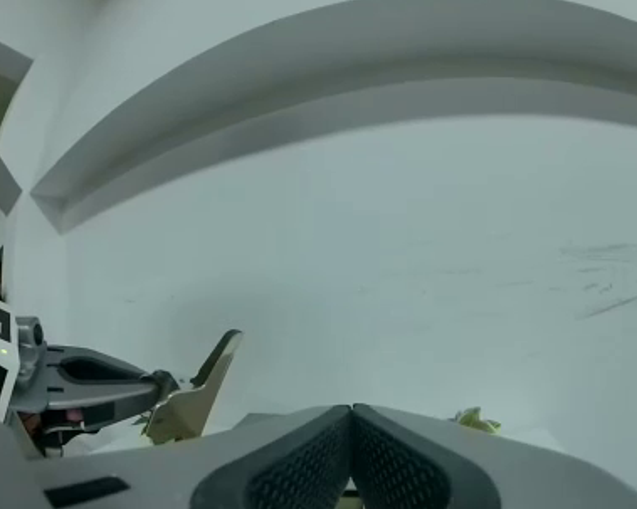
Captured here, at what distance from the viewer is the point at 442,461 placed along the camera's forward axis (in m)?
0.052

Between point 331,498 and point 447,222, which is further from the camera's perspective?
point 447,222

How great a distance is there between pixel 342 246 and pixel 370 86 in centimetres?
33.1

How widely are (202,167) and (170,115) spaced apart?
0.578 ft

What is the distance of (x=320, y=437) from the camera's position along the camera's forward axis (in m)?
0.077

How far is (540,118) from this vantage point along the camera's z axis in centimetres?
34.6

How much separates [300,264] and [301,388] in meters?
0.230

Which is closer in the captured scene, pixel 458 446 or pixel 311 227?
pixel 458 446

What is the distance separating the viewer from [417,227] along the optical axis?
39.9 cm

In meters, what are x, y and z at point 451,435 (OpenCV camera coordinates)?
(0.044, 0.062, 0.066)

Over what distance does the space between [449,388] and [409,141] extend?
1.433 ft

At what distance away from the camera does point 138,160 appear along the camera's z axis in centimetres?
67.0

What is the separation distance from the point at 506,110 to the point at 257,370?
69.1 centimetres

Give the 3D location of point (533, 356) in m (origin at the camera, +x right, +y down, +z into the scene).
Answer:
(0.351, 0.163, 0.307)

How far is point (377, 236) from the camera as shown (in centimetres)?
41.9

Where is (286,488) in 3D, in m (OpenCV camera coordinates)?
(-0.012, 0.072, 0.060)

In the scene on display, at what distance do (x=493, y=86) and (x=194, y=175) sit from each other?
0.667 meters

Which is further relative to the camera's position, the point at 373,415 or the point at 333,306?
the point at 333,306

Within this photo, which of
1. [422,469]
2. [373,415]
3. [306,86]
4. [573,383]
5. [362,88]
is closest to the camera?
[422,469]

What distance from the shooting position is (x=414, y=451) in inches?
2.37

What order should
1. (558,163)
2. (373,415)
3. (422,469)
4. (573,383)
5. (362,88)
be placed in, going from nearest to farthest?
(422,469)
(373,415)
(573,383)
(558,163)
(362,88)

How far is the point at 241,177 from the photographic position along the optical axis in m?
0.527

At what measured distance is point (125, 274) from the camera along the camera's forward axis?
24.80 inches
